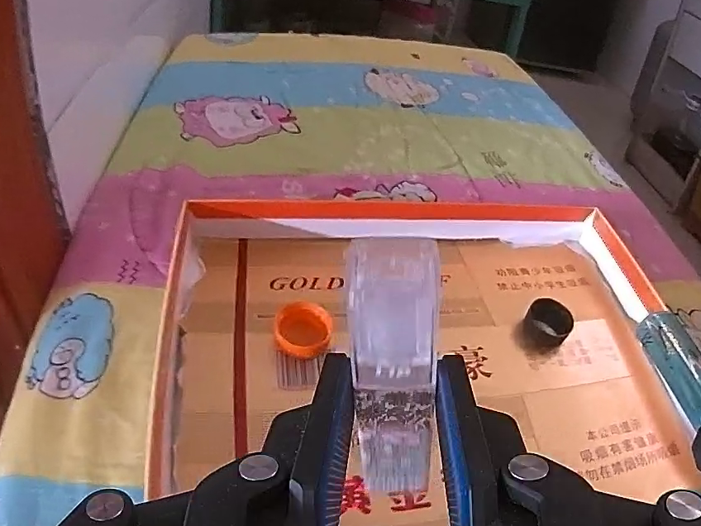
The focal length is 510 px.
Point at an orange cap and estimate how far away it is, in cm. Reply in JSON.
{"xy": [304, 328], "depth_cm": 26.8}
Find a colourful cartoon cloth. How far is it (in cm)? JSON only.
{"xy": [240, 116], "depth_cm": 46.8}
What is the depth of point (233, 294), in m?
0.289
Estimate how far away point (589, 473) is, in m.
0.236
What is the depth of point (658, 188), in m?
1.589
